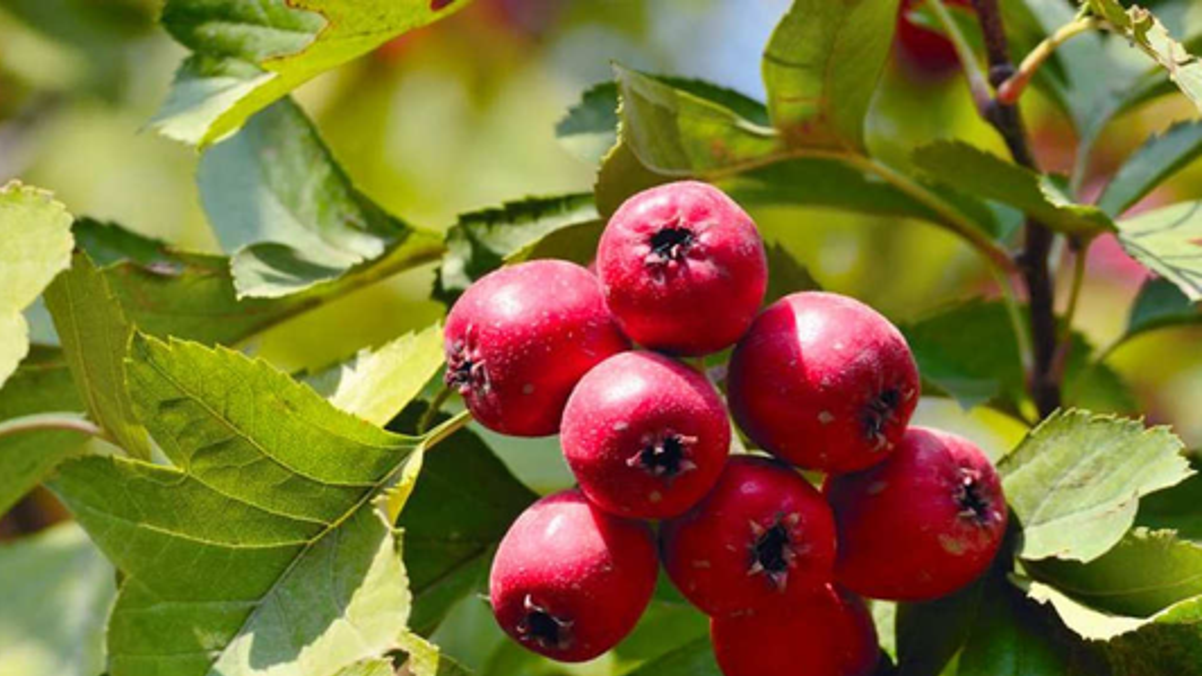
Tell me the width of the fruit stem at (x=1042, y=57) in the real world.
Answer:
0.2 centimeters.
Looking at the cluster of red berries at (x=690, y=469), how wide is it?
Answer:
5.3 centimeters.
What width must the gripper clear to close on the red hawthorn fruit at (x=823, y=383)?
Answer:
1.8 centimeters.
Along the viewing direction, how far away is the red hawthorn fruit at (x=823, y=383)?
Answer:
24.4 centimeters.
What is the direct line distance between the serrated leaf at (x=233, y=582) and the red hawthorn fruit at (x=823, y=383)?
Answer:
6.2 centimeters.
